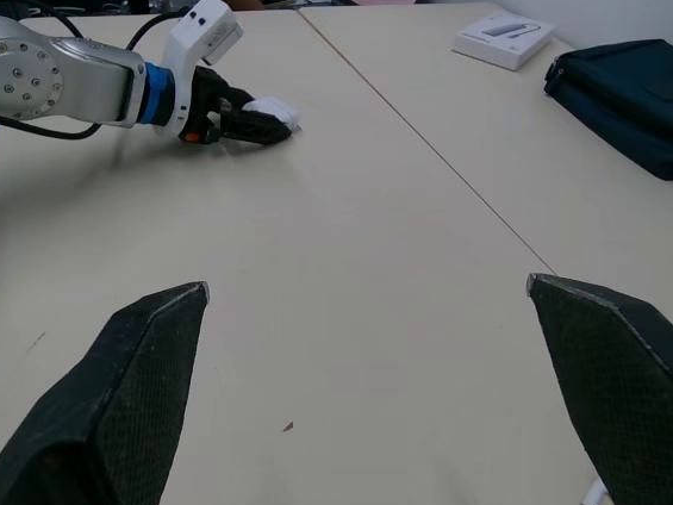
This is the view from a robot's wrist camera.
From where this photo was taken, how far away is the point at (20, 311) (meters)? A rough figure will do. About 0.29 meters.
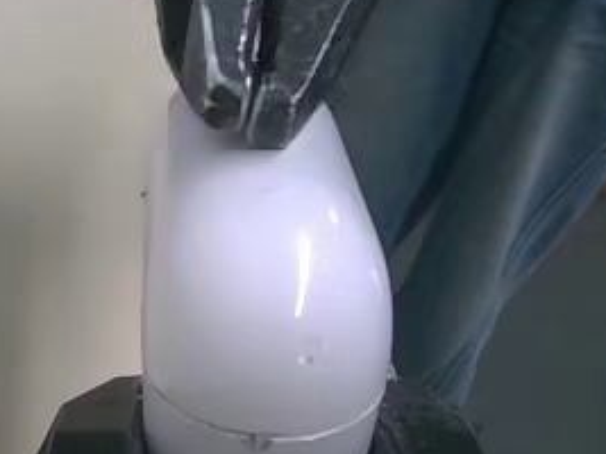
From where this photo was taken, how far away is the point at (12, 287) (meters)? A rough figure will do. About 0.22 meters.
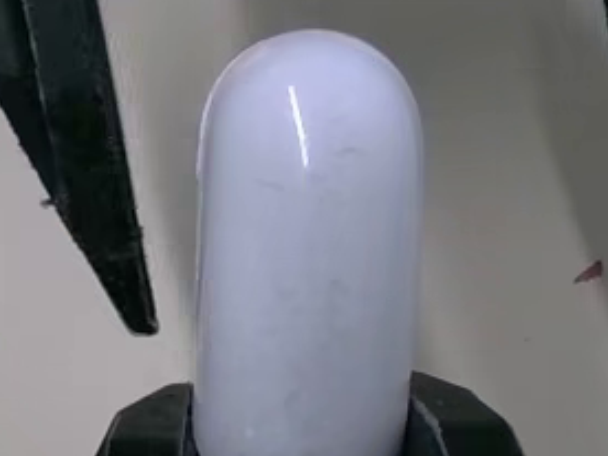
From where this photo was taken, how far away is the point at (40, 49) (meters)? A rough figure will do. About 0.09 meters.
